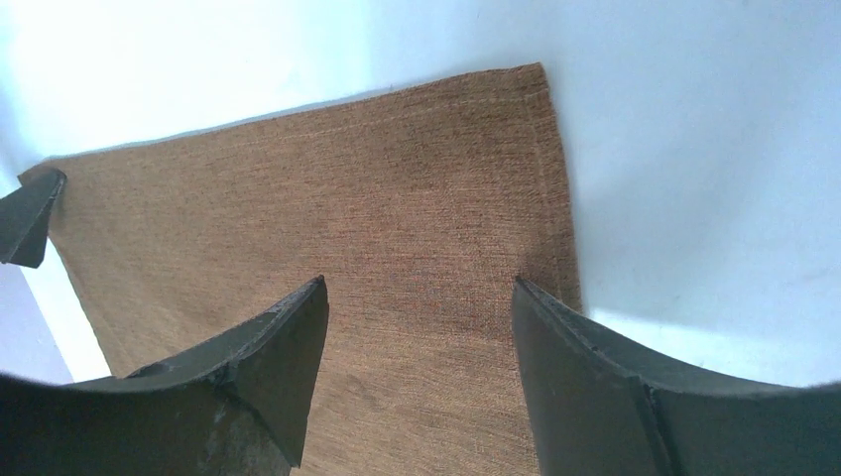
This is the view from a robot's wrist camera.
how much further does the gripper need to advance to be level with the fabric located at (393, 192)
Roughly is fine.
0.04 meters
Is the fabric left or right of the gripper, and by how much? Roughly is fine.
left 0.01 meters
